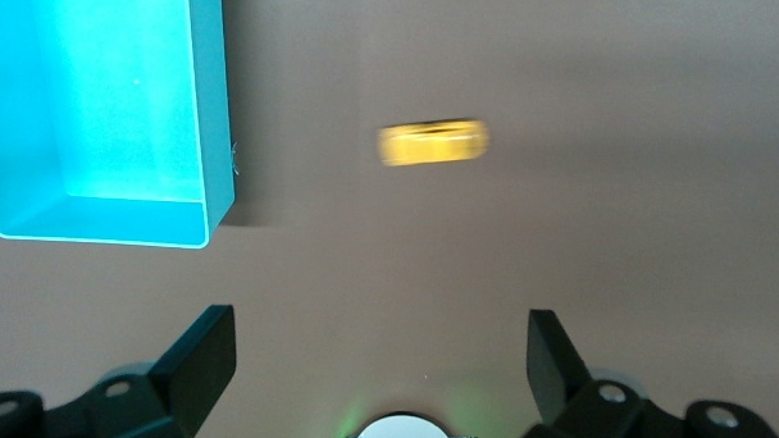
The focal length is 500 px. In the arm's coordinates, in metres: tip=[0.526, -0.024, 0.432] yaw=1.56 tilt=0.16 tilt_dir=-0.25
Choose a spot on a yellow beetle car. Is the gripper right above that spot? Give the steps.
Yellow beetle car: at (434, 144)
Spot straight below the gripper: (419, 113)
Error right in the picture ≈ 0.018 m
Error up in the picture ≈ -0.038 m
Picture right, in the arm's axes = (cos(yaw), sin(yaw)) = (cos(1.56), sin(1.56)) = (0.011, 1.000)
Picture up, in the arm's axes = (-sin(yaw), cos(yaw)) = (-1.000, 0.011)
Move = error right × picture right + error up × picture up = 0.018 × (0.011, 1.000) + (-0.038) × (-1.000, 0.011) = (0.038, 0.018) m
Target = tip + move = (0.526, -0.024) + (0.038, 0.018) = (0.564, -0.006) m
Distance to move = √(0.038² + 0.018²) = 0.042 m
Lined up (within 0.02 m)? 0.042 ≥ 0.02, so no
